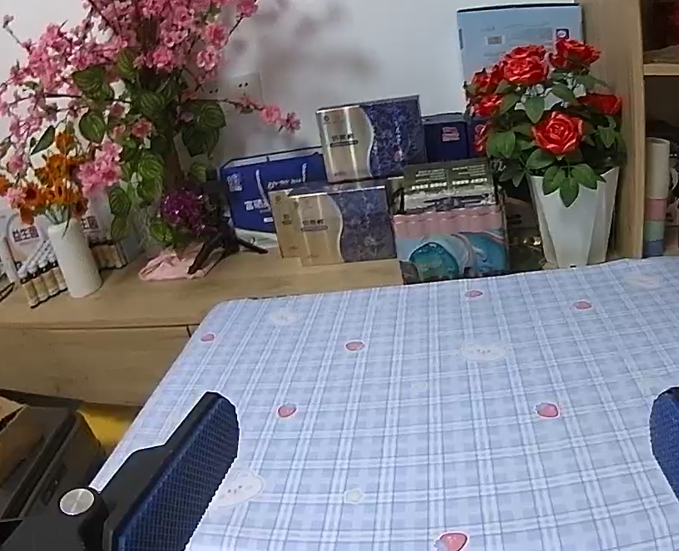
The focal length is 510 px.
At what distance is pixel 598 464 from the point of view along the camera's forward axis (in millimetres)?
450

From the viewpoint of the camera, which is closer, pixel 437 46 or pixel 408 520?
pixel 408 520

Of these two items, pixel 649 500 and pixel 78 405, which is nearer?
pixel 649 500

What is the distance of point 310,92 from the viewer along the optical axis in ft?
3.897

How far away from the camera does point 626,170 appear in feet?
2.614

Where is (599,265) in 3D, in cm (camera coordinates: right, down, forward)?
(46.5, -1.5, 83.9)

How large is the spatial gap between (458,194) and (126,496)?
96.0 centimetres

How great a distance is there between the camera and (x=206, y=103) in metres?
1.138

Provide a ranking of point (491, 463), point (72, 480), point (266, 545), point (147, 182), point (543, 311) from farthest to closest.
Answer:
point (147, 182) > point (72, 480) > point (543, 311) > point (491, 463) > point (266, 545)

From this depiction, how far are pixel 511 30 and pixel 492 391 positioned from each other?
76.7 centimetres

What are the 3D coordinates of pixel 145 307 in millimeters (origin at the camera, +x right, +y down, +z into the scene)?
(-448, 77, 1116)

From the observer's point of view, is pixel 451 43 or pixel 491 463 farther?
pixel 451 43

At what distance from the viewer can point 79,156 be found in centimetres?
115.8

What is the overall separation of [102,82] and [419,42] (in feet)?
2.393

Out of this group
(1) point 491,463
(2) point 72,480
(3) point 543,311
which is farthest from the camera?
(2) point 72,480

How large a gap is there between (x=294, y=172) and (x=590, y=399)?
0.841m

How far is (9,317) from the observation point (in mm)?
1227

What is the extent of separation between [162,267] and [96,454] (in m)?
0.511

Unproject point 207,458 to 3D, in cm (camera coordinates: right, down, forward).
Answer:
(-3.0, 4.0, 10.6)

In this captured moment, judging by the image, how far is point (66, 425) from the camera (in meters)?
1.057

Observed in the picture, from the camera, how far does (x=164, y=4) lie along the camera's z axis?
874 millimetres

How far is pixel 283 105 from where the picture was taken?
1216 mm

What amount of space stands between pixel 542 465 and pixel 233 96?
1.102m
